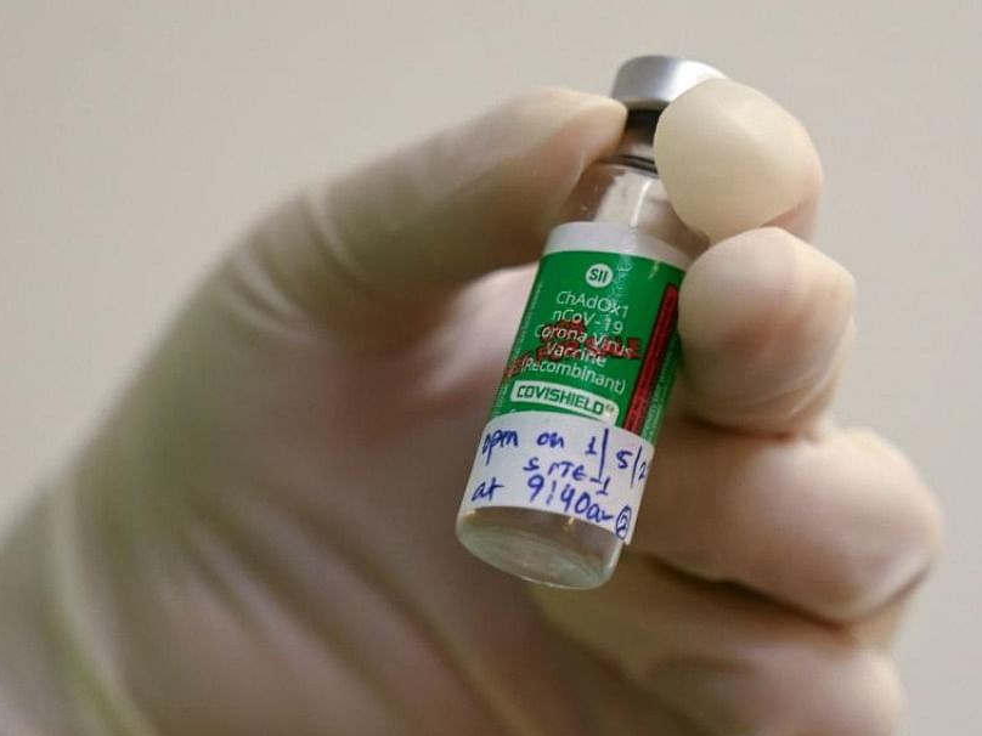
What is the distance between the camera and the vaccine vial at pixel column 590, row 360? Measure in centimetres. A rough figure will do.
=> Roughly 20 centimetres from the viewpoint.
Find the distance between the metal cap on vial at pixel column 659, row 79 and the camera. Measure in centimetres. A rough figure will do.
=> 22 centimetres, roughly.
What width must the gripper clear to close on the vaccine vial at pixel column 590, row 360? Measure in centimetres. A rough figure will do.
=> The vaccine vial at pixel column 590, row 360: about 2 centimetres.
